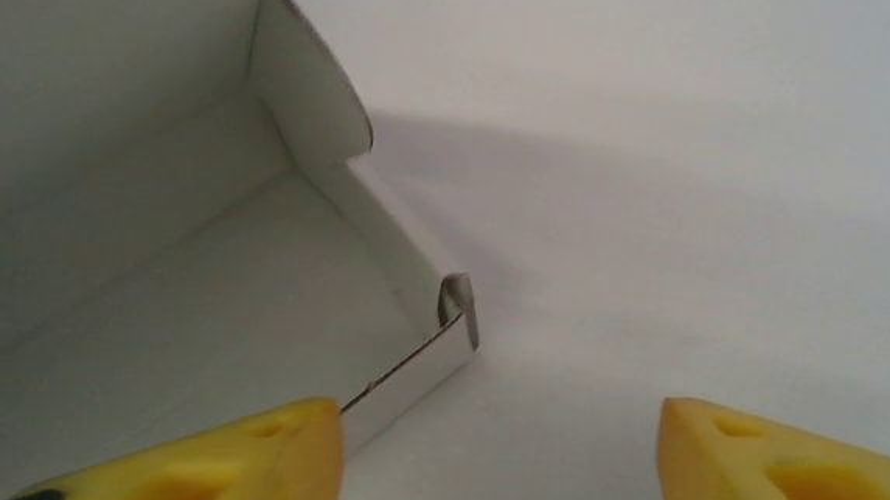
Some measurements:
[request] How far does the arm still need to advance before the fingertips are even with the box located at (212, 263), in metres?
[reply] 0.098 metres along the approach axis.
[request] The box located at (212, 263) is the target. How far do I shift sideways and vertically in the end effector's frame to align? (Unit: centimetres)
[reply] You'd move 9.5 centimetres left and 3.4 centimetres down.
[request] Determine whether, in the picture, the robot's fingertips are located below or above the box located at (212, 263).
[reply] The robot's fingertips appear below the box located at (212, 263) in the picture.
